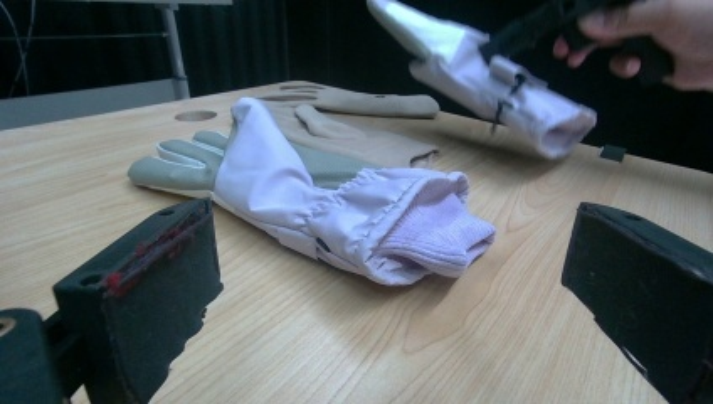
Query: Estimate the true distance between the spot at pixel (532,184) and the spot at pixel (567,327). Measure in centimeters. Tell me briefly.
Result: The spot at pixel (532,184) and the spot at pixel (567,327) are 17 cm apart.
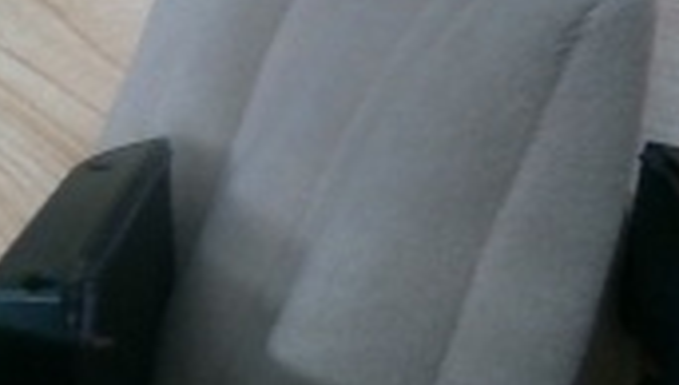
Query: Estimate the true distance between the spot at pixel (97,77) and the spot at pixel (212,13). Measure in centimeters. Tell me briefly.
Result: The spot at pixel (97,77) and the spot at pixel (212,13) are 5 cm apart.
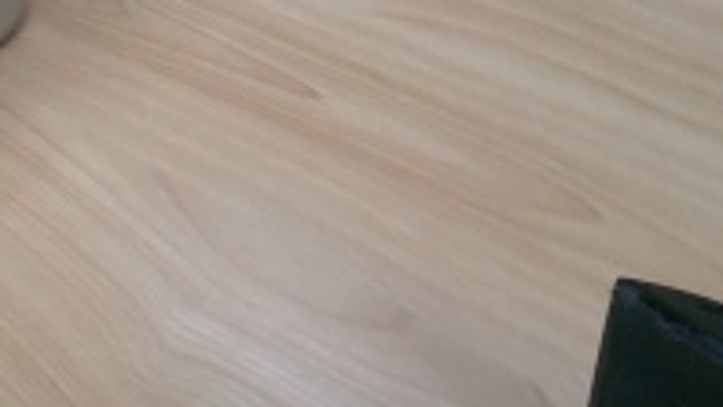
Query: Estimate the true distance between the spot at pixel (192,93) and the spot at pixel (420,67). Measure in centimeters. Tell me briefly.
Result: The spot at pixel (192,93) and the spot at pixel (420,67) are 8 cm apart.
